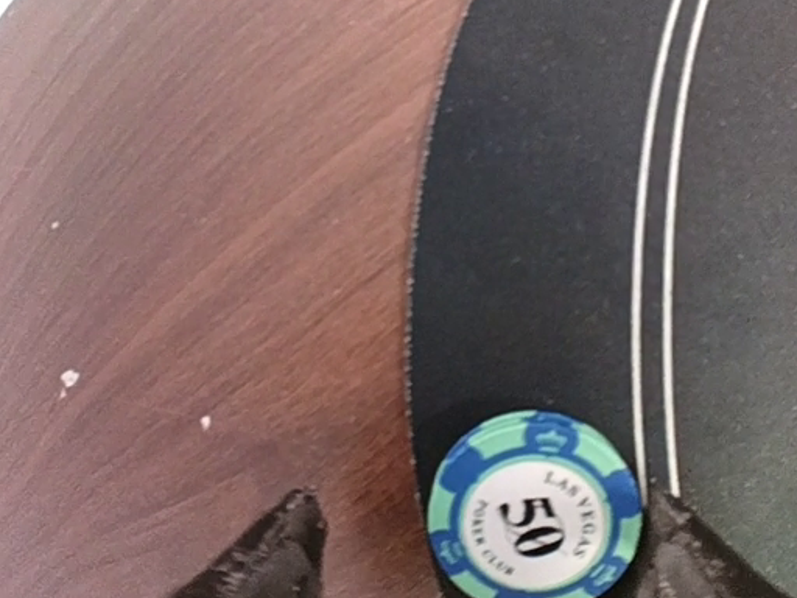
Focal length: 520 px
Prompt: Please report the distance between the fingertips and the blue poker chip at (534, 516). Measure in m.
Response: 0.012

